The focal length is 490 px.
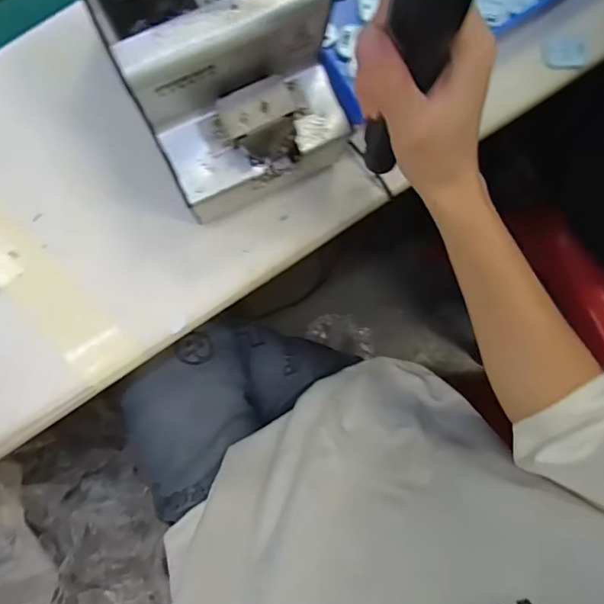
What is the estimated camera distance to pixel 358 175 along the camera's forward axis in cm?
40.6

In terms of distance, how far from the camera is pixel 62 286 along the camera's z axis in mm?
392

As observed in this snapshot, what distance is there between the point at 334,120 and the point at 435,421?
13.26 inches

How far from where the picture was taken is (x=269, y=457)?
0.462 metres

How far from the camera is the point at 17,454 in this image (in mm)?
1063

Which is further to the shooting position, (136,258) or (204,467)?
(204,467)

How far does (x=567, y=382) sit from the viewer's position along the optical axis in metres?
0.362

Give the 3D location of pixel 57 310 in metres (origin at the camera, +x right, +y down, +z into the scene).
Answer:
(-0.197, 0.007, 0.391)

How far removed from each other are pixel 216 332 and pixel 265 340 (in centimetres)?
6.8

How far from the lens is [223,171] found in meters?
0.322

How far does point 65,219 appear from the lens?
15.35 inches

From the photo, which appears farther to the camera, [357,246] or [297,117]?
[357,246]

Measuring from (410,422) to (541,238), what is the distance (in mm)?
450

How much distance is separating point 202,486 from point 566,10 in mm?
558

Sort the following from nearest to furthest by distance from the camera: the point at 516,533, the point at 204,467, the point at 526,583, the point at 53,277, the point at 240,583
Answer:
the point at 526,583 < the point at 516,533 < the point at 240,583 < the point at 53,277 < the point at 204,467

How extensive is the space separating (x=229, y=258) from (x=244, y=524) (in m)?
0.218

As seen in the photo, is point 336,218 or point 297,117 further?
point 336,218

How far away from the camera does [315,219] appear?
1.349 ft

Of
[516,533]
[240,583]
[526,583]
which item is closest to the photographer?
[526,583]

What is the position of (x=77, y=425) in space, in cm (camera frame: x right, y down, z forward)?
(-49.6, 27.3, 107.8)

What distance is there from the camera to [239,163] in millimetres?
323

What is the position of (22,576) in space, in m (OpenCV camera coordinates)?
(-0.566, 0.556, 0.994)

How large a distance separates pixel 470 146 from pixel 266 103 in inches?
4.95
